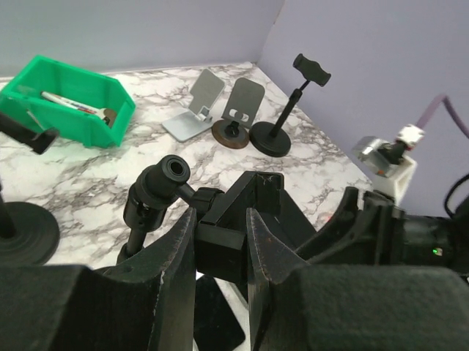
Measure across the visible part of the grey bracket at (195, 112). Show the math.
Real size ~ 15.5 cm
Opposite edges: (175, 139), (221, 80)
Apparent size = sqrt((221 - 175)**2 + (139 - 80)**2) = 75 px
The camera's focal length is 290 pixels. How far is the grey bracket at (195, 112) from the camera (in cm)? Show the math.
Distance = focal length * real size / apparent size = 290 * 15.5 / 75 = 59.9 cm
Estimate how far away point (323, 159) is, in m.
0.760
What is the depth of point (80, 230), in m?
0.426
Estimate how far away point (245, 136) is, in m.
0.688
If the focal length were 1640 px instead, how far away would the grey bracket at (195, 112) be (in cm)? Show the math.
Distance = focal length * real size / apparent size = 1640 * 15.5 / 75 = 338.9 cm
